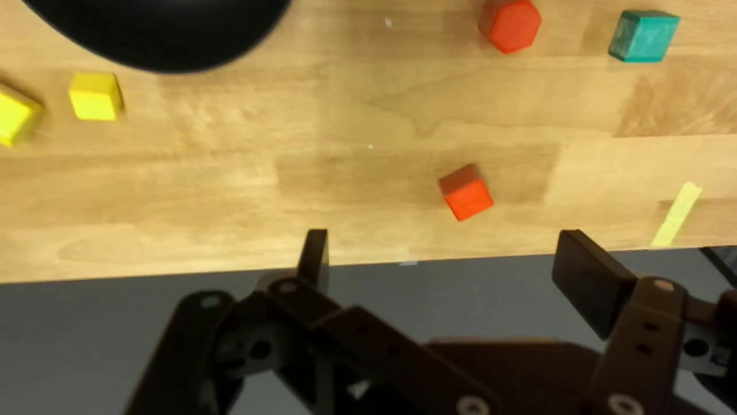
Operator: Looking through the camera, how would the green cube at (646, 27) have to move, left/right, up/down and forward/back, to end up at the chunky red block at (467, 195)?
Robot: left by 116 millimetres, down by 122 millimetres and forward by 75 millimetres
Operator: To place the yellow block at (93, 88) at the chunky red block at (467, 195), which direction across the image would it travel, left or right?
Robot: right
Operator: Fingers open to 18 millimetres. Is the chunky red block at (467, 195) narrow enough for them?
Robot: no
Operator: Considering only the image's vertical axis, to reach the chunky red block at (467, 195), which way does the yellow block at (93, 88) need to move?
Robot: down
